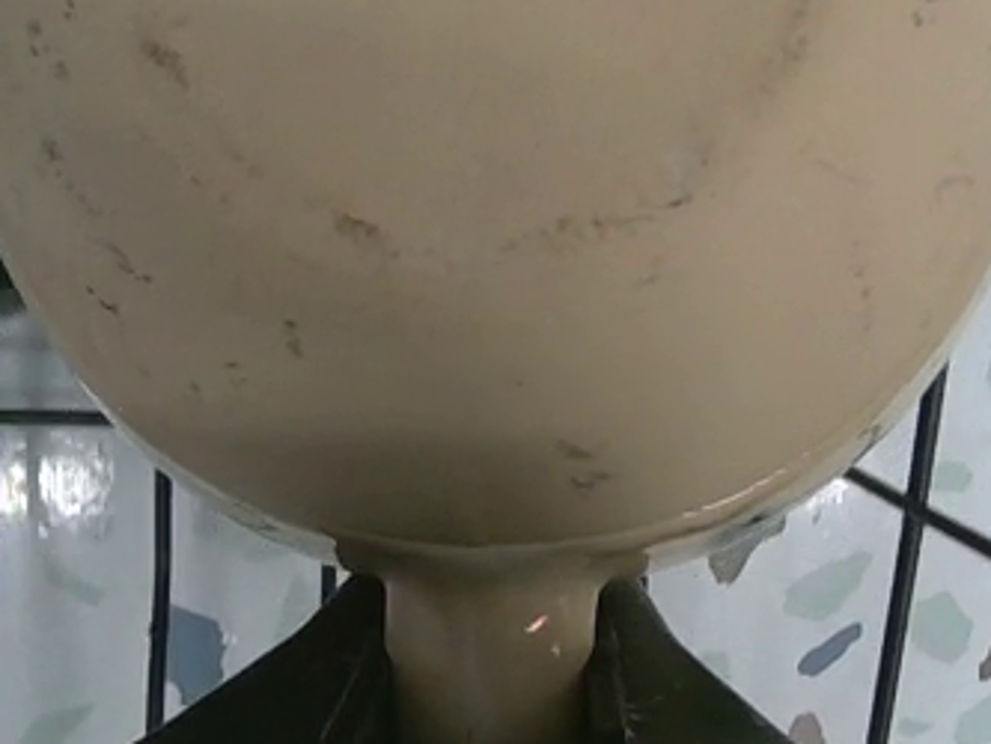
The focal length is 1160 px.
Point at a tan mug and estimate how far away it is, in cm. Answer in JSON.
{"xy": [501, 55], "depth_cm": 8.9}
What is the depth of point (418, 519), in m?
0.10
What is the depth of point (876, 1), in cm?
9.2
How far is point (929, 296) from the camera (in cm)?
9.6
